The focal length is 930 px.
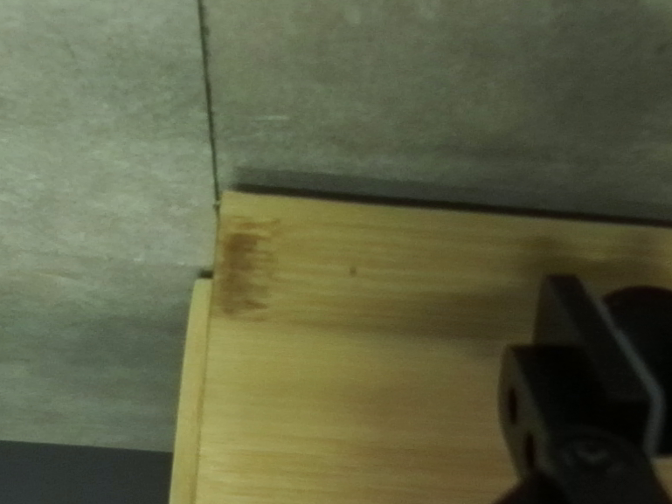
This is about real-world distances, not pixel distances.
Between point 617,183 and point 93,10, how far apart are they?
0.112 meters

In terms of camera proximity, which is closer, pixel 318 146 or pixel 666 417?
pixel 666 417

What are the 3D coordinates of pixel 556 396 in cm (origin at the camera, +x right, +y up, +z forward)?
(3.1, -2.1, 13.3)

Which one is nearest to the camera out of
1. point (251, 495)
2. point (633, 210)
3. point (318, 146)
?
point (251, 495)

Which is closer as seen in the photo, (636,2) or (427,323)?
(636,2)

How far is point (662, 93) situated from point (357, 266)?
64 millimetres

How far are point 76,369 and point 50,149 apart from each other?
0.188 metres

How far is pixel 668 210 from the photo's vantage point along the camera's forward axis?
21.0cm

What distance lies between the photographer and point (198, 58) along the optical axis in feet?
0.525

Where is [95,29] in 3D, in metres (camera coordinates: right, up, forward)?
(-0.040, 0.037, 0.155)

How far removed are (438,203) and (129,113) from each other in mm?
72

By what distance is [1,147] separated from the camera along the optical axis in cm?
19.5

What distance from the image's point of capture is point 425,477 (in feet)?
0.572

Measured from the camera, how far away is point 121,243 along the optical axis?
239mm

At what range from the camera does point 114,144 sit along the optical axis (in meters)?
0.190

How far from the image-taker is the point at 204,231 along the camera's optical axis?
0.750 feet

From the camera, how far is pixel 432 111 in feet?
0.575

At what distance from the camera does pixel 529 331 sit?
0.190 m

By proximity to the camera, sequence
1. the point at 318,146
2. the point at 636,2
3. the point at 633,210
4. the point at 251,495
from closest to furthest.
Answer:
the point at 636,2 < the point at 251,495 < the point at 318,146 < the point at 633,210

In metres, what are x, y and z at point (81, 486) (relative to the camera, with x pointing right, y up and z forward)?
(-0.149, -0.138, 0.537)

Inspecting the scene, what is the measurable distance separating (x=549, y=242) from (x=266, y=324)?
0.204 ft

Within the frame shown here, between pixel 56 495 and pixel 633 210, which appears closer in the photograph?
pixel 633 210

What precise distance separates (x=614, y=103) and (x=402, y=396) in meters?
0.066
